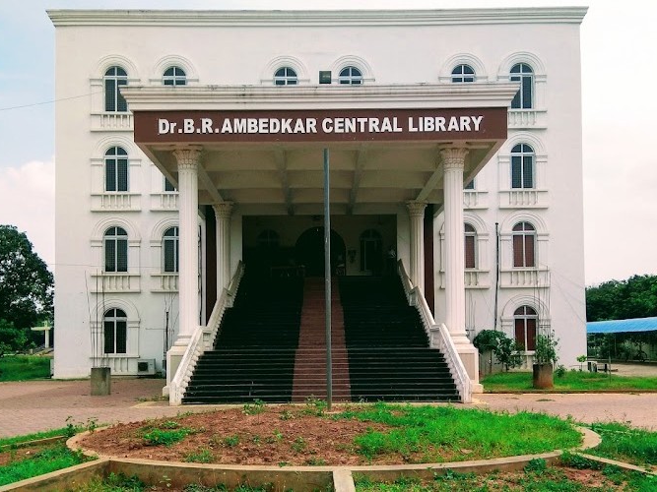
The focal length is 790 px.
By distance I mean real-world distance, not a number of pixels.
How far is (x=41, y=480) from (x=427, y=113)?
1440 centimetres

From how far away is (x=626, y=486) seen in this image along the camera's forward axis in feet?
26.5

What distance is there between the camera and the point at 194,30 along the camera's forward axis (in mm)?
31687

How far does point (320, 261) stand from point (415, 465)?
1008 inches

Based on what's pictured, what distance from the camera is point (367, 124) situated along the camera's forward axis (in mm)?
19956

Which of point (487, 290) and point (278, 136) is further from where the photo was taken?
point (487, 290)

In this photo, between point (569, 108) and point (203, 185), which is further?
point (569, 108)

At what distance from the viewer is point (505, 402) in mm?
18529

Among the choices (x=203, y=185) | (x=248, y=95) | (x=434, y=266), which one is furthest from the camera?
(x=434, y=266)

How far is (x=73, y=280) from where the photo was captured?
3078 centimetres

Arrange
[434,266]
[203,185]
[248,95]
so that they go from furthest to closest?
[434,266] → [203,185] → [248,95]

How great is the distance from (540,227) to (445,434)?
22.5 metres

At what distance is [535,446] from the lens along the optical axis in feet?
31.2

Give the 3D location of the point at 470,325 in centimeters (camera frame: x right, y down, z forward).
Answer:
(554, 310, 3089)

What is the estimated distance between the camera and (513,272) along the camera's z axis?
3102 centimetres

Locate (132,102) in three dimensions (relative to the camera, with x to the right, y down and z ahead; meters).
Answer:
(-4.88, -3.57, 19.64)

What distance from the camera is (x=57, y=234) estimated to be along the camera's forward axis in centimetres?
3095

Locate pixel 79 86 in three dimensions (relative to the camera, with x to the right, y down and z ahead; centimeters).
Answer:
(-981, -630, 3106)

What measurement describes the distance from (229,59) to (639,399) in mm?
20114

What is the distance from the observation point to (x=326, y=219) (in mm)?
15477

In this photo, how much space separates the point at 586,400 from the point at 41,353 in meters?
63.8

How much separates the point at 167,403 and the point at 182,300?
282 cm

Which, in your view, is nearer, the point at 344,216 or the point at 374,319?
the point at 374,319
